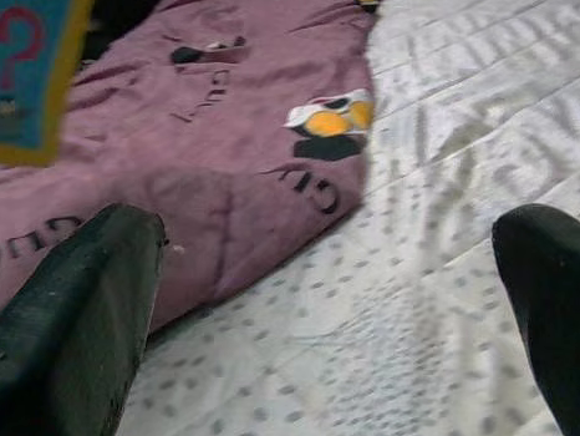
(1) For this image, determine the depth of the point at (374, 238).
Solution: 13.6 inches.
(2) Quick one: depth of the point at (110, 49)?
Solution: 33.6 inches.
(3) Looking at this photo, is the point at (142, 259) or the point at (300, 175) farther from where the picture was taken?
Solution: The point at (300, 175).
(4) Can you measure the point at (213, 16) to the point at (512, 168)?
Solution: 25.4 inches.
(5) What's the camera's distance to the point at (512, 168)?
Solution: 15.2 inches.
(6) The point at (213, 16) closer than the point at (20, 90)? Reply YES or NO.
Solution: NO.
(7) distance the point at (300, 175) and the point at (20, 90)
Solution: 7.4 inches.
